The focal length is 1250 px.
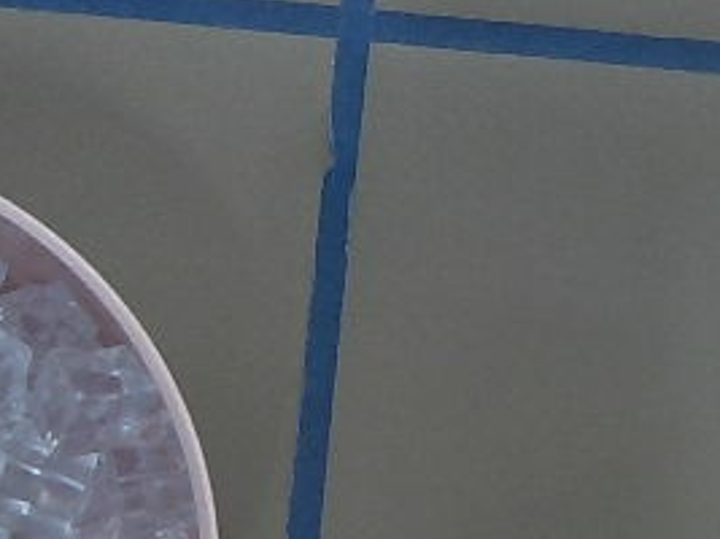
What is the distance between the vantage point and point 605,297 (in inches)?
14.74

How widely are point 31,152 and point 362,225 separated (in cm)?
10.3

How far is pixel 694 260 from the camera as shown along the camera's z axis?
1.226 feet

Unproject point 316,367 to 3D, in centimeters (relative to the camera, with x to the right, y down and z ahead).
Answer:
(-1.3, 3.0, 37.8)

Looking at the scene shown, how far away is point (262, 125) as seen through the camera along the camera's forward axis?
0.386 meters

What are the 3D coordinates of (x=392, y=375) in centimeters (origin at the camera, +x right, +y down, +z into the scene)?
(1.0, 3.2, 37.7)

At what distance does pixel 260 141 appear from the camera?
385 millimetres

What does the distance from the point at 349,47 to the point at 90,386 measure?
0.433ft

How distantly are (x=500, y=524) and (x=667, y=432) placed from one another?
0.058m

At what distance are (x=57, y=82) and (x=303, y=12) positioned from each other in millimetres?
77

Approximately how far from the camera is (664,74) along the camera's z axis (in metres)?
0.379

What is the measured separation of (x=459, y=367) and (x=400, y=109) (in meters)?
0.081

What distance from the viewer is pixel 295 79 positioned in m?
0.386

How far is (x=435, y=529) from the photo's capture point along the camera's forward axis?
1.222ft

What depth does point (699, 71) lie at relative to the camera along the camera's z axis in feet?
1.240

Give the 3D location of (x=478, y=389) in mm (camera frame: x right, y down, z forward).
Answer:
(36, 36, 375)

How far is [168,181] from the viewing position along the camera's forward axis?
1.266 feet

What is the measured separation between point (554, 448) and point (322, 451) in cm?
7.0
